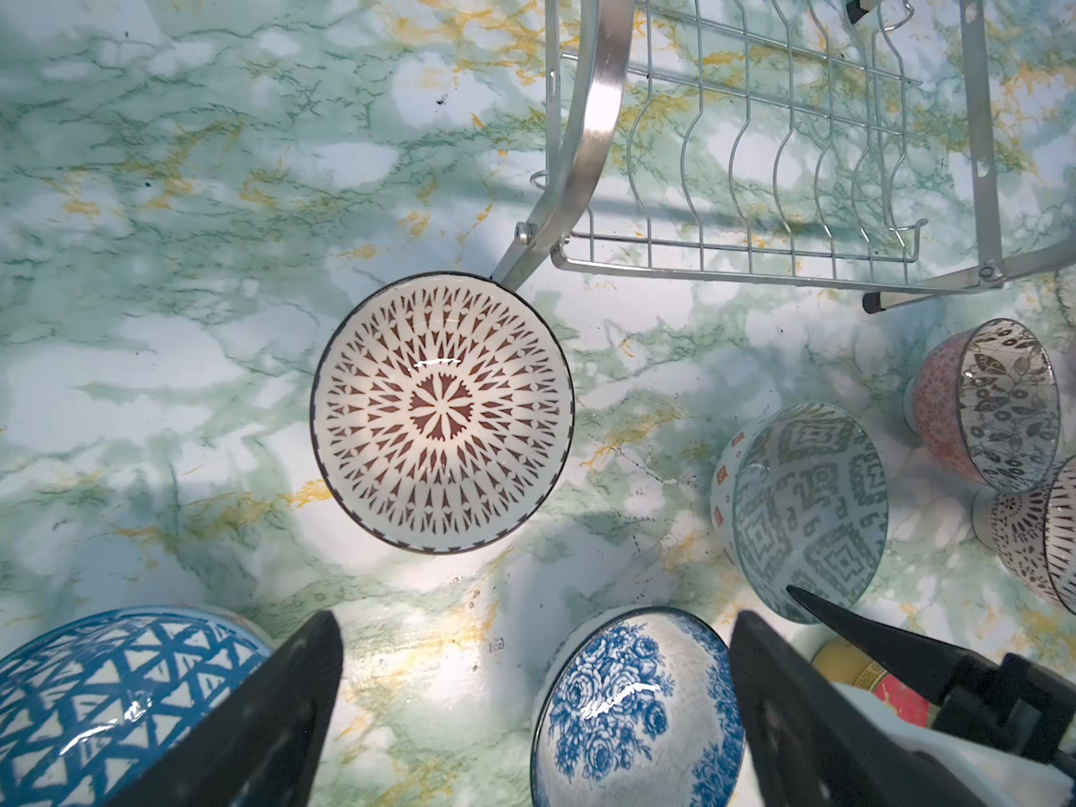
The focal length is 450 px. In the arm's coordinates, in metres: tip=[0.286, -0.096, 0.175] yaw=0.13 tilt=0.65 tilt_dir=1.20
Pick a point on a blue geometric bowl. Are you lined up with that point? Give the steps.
Blue geometric bowl: pixel (86, 704)
Where the gripper would land if lowered straight down: (437, 521)
Error right in the image ≈ -0.138 m
Error up in the image ≈ -0.066 m
Image right, in the arm's axes = (cos(yaw), sin(yaw)) = (cos(0.13), sin(0.13)) = (0.992, 0.130)
Image up, in the arm's axes = (-sin(yaw), cos(yaw)) = (-0.130, 0.992)
Move = error right · image right + error up · image up = -0.138 · (0.992, 0.130) + (-0.066) · (-0.130, 0.992) = (-0.128, -0.083) m
Goal = tip + move = (0.286, -0.096) + (-0.128, -0.083) = (0.158, -0.179) m
Length of the move = √((-0.128)² + (-0.083)²) = 0.153 m
Lined up (within 0.02 m)? 0.153 ≥ 0.02, so no
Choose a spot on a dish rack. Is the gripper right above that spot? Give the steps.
Dish rack: pixel (687, 220)
Where the gripper would land if lowered straight down: (437, 521)
Error right in the image ≈ 0.176 m
Error up in the image ≈ 0.174 m
Image right, in the arm's axes = (cos(yaw), sin(yaw)) = (cos(0.13), sin(0.13)) = (0.992, 0.130)
Image up, in the arm's axes = (-sin(yaw), cos(yaw)) = (-0.130, 0.992)
Move = error right · image right + error up · image up = 0.176 · (0.992, 0.130) + 0.174 · (-0.130, 0.992) = (0.152, 0.195) m
Goal = tip + move = (0.286, -0.096) + (0.152, 0.195) = (0.438, 0.099) m
Length of the move = √(0.152² + 0.195²) = 0.247 m
Lined up (within 0.02 m)? 0.247 ≥ 0.02, so no
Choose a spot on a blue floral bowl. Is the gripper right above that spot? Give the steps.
Blue floral bowl: pixel (637, 738)
Where the gripper would land if lowered straight down: (437, 521)
Error right in the image ≈ 0.122 m
Error up in the image ≈ -0.130 m
Image right, in the arm's axes = (cos(yaw), sin(yaw)) = (cos(0.13), sin(0.13)) = (0.992, 0.130)
Image up, in the arm's axes = (-sin(yaw), cos(yaw)) = (-0.130, 0.992)
Move = error right · image right + error up · image up = 0.122 · (0.992, 0.130) + (-0.130) · (-0.130, 0.992) = (0.138, -0.113) m
Goal = tip + move = (0.286, -0.096) + (0.138, -0.113) = (0.424, -0.209) m
Length of the move = √(0.138² + (-0.113)²) = 0.178 m
Lined up (within 0.02 m)? 0.178 ≥ 0.02, so no
